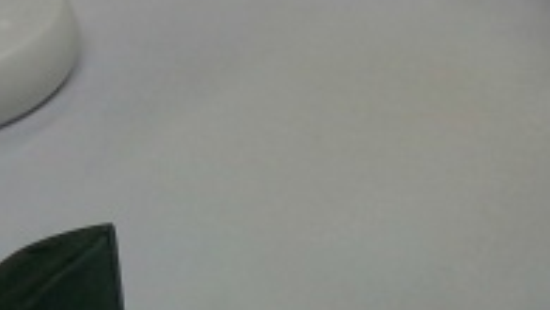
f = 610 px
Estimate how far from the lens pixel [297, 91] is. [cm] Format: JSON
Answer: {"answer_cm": 28.8}
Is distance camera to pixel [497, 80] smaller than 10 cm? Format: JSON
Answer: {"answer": false}
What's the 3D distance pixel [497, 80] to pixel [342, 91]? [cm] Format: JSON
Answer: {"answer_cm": 7.8}
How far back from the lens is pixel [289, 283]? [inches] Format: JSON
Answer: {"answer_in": 7.9}
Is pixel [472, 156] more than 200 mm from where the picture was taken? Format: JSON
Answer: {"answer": true}
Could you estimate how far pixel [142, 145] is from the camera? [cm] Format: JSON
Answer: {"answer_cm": 25.9}
